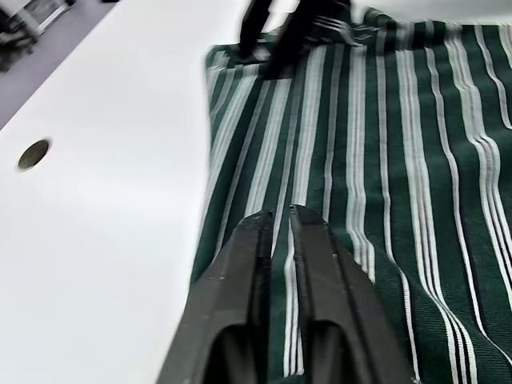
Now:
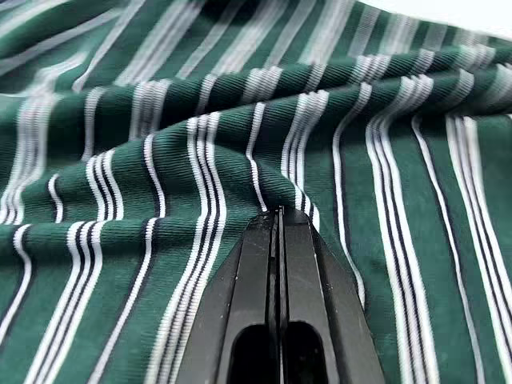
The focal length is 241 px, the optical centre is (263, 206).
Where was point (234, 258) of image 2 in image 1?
on the gripper
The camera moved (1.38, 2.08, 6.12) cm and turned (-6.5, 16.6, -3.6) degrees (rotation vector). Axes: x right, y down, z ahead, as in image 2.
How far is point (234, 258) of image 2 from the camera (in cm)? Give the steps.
Match in image 1: it moves with the camera, so can't triangulate
Estimated depth ≈ 6.8 cm
